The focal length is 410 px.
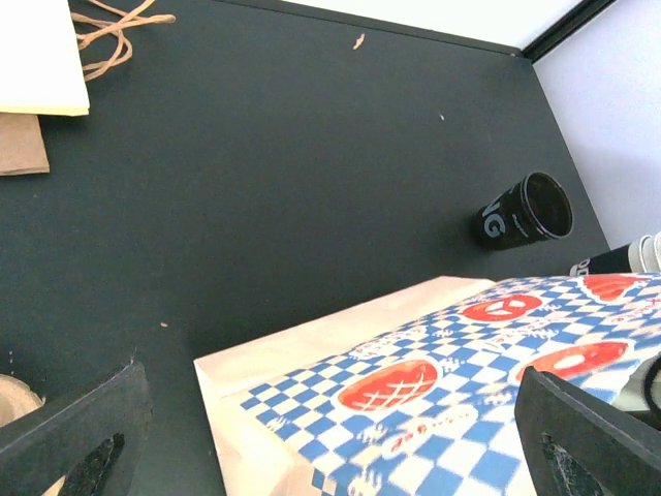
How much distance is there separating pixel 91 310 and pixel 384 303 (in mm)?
267

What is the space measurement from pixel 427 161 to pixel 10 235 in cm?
46.4

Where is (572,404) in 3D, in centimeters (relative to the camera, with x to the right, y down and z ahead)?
(4.4, 2.8, 7.3)

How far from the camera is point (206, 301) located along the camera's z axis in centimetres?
36.2

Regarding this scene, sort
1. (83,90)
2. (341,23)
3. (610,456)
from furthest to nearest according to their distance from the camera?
1. (341,23)
2. (83,90)
3. (610,456)

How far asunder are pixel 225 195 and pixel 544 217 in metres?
0.406

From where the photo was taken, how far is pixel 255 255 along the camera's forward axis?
15.63 inches

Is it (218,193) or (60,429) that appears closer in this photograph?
(60,429)

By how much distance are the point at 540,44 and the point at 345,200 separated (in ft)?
2.058

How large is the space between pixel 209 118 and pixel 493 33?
0.590 m

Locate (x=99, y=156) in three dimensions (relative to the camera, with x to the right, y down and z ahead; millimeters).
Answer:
(-206, -83, 356)

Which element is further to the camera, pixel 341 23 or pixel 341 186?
pixel 341 23

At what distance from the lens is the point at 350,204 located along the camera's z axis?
1.544 ft

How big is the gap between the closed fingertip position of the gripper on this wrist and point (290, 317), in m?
0.303

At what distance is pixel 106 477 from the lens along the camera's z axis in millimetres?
80

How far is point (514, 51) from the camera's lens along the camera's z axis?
0.796 meters

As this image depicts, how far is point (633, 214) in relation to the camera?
72.1 centimetres

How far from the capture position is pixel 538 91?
0.762m

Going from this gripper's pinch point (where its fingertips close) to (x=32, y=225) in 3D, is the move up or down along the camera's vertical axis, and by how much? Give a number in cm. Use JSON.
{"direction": "up", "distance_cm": 5.3}

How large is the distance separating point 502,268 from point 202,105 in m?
0.434

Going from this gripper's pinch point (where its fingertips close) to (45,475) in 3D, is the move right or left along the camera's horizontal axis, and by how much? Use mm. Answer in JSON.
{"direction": "left", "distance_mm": 45}

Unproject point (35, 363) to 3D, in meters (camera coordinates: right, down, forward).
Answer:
(-0.216, 0.082, 0.292)

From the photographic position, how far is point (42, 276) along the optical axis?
1.018 feet

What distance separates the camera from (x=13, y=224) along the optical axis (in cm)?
31.1

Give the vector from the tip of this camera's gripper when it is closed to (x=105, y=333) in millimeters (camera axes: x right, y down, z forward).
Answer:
(-180, 33, 223)

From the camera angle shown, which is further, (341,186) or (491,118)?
(491,118)

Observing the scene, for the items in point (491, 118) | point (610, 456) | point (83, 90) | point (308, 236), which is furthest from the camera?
point (491, 118)
